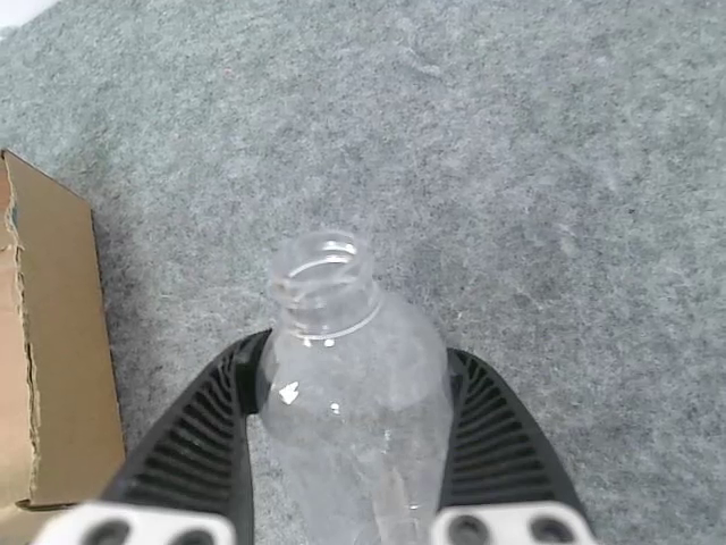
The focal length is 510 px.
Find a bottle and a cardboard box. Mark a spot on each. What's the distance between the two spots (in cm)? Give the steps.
Bottle: at (354, 394), depth ~ 12.1 cm
Cardboard box: at (61, 445), depth ~ 18.7 cm
Offset across the image ~ 11.5 cm
Depth offset = 18.7 - 12.1 = 6.6 cm
Total distance = sqrt(offset across the image**2 + depth offset**2) = sqrt(11.5**2 + 6.6**2) = 13.3 cm
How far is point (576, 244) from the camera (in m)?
0.207
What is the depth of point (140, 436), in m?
0.226
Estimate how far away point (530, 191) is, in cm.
22.0
